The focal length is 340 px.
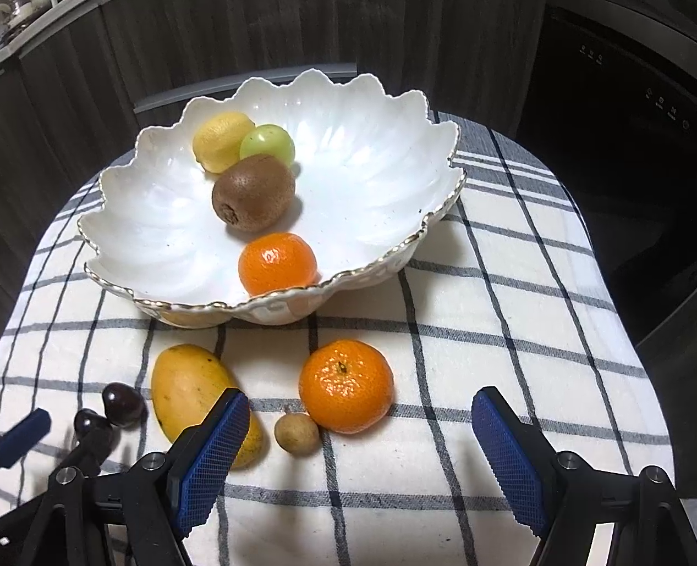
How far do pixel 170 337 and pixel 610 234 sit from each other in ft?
3.960

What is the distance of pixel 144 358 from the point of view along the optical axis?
19.6cm

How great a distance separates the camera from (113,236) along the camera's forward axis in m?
0.208

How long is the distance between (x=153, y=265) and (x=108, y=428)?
0.122m

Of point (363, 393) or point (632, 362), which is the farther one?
point (632, 362)

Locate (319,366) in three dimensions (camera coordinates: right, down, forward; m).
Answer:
(-0.014, 0.039, 0.155)

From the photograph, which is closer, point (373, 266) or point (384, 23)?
point (373, 266)

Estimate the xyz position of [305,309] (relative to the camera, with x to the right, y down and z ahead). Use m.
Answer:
(-0.021, 0.012, 0.159)

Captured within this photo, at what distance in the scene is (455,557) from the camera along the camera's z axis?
0.120m

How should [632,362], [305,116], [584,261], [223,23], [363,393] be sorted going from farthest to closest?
[223,23]
[305,116]
[584,261]
[632,362]
[363,393]

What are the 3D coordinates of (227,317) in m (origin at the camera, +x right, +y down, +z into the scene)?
(-0.060, 0.017, 0.161)

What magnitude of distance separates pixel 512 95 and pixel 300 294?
830 millimetres

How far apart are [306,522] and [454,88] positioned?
0.843 meters

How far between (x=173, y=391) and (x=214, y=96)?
2.558ft

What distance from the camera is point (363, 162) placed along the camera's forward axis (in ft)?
0.942

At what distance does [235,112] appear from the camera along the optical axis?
274 mm

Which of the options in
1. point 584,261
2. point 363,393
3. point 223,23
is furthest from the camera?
point 223,23

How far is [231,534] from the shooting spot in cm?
13.1

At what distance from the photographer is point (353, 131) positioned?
29.7 centimetres

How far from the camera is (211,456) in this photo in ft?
0.261

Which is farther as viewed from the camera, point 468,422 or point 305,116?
point 305,116

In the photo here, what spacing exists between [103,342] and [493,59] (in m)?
0.862

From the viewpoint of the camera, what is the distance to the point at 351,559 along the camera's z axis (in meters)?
0.123
